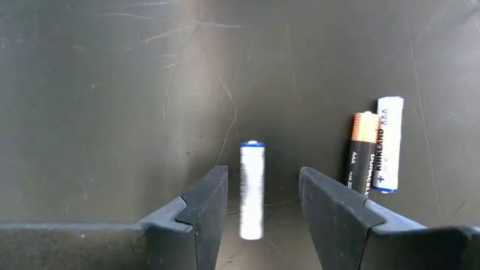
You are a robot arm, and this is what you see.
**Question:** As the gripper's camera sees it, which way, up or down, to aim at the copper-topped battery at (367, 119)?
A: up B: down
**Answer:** A

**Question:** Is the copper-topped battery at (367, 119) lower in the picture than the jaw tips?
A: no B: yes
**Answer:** A

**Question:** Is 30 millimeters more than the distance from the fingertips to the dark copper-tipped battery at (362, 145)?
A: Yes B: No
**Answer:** B

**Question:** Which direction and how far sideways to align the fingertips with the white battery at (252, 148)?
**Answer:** 6 millimeters to the left

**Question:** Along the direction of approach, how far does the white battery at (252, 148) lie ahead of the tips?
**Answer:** 5 millimeters

